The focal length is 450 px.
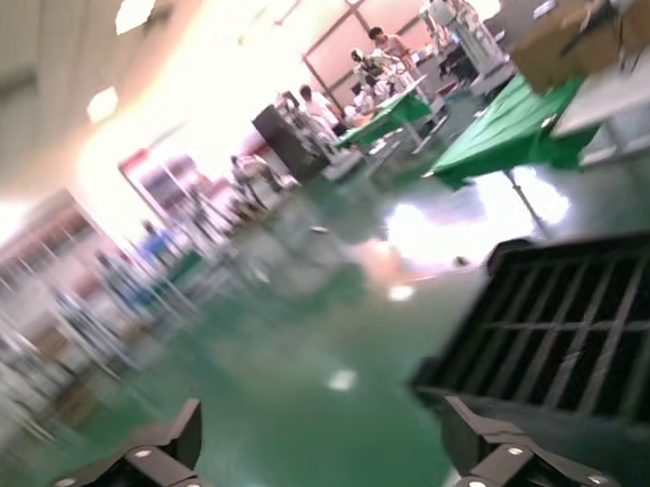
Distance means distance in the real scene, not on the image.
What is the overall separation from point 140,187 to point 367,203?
14.694ft

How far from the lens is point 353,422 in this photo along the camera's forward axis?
7.426 ft

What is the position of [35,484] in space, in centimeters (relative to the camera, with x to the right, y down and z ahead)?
(-306.3, 255.2, 460.2)

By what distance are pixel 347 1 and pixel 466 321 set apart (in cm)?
801.1

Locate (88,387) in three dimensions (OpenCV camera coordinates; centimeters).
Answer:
(-345.1, 210.0, 636.3)

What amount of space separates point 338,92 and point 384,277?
627.9cm

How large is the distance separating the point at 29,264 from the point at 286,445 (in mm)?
5987

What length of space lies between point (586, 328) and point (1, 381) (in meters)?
7.444

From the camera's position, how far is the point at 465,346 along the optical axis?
68.8cm

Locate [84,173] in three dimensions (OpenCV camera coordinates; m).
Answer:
(-4.049, -1.180, 7.320)

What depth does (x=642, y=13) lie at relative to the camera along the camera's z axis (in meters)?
1.487

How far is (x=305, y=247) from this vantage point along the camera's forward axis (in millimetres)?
5473

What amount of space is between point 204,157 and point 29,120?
320.8 cm

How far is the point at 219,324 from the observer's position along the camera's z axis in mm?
5159

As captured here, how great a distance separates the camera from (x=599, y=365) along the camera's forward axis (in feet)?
1.735

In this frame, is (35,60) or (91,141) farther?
(91,141)

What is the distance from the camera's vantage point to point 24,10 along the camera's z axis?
4.068m

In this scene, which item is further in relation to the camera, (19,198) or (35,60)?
(19,198)

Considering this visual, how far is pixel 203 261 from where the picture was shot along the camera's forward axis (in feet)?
23.848

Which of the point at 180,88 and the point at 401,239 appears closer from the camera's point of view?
the point at 401,239

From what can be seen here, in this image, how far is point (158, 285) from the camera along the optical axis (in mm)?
6803

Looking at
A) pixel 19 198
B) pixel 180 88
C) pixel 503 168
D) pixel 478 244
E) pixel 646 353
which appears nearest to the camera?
pixel 646 353

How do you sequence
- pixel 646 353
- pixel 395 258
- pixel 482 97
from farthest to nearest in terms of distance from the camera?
pixel 482 97, pixel 395 258, pixel 646 353
